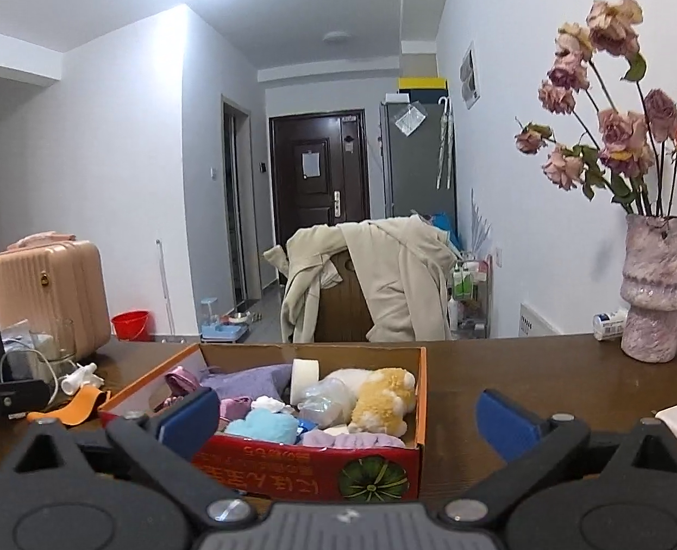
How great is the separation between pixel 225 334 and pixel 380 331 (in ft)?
6.514

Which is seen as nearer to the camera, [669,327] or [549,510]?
[549,510]

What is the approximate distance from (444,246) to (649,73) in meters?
0.753

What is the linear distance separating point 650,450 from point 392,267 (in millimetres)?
1128

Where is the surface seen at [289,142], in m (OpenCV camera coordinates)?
(-0.599, -1.612, 4.696)

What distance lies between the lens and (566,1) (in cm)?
76.3

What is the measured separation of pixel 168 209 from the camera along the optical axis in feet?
9.009

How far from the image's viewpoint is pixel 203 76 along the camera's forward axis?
115.12 inches

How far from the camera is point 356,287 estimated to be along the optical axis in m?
1.220

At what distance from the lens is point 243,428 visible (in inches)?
14.24

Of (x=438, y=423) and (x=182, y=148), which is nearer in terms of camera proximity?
(x=438, y=423)

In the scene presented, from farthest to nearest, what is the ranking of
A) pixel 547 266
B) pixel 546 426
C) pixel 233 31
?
pixel 233 31 > pixel 547 266 > pixel 546 426

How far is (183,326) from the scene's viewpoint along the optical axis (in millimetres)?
2907

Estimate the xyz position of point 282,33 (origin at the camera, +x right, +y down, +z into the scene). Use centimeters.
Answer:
(-54.2, -230.0, 333.3)

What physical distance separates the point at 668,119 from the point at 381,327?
93.3 cm

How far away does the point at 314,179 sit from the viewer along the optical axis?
187.19 inches

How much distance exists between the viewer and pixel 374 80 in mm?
4403
